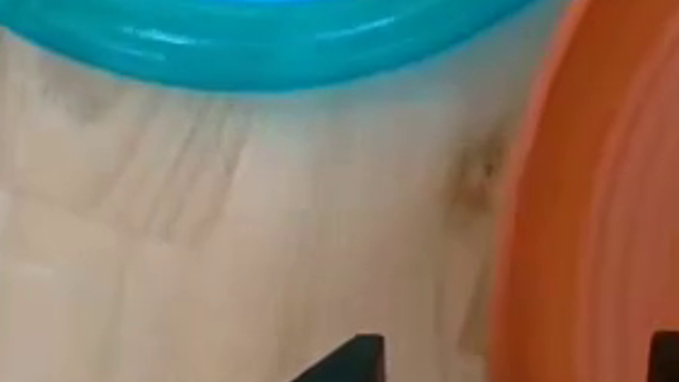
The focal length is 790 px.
point (288, 242) camera distance: 5 in
estimated 3D distance, point (180, 13) to point (421, 216): 2 in
3D distance between point (337, 228) and point (612, 182): 2 in
point (180, 13) camera depth: 5 in
distance camera to point (337, 228): 5 in
camera depth of point (421, 216): 5 in
true distance point (20, 293) to point (593, 356): 4 in
point (612, 182) z distance from camera: 5 in
